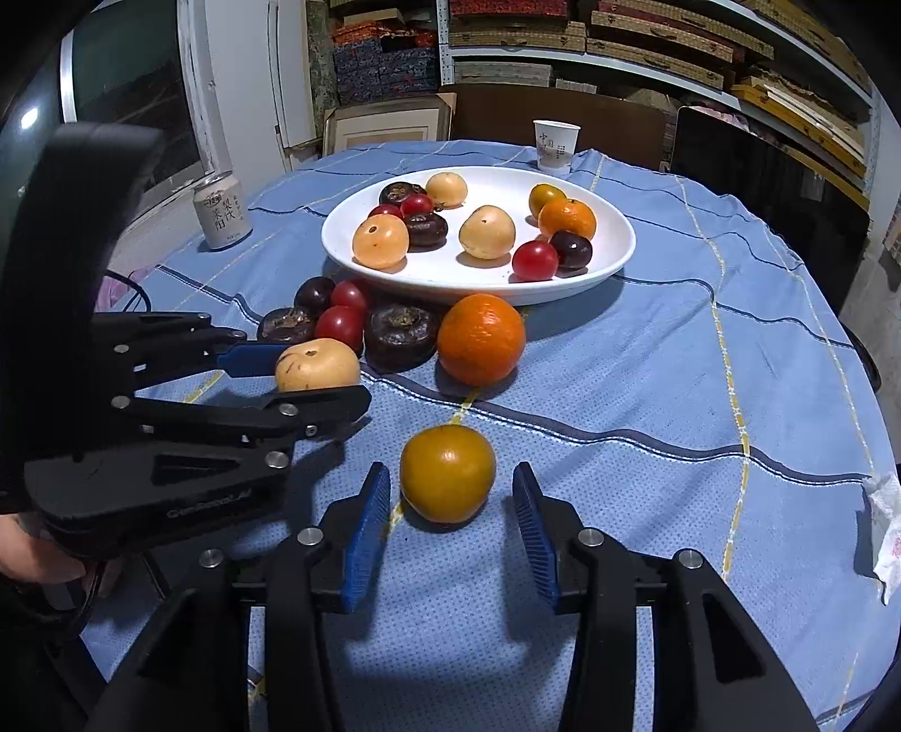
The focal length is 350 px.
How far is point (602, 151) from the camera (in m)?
1.00
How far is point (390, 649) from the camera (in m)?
0.10
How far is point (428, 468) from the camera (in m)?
0.11
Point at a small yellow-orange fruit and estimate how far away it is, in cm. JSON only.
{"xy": [448, 473], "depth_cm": 11.1}
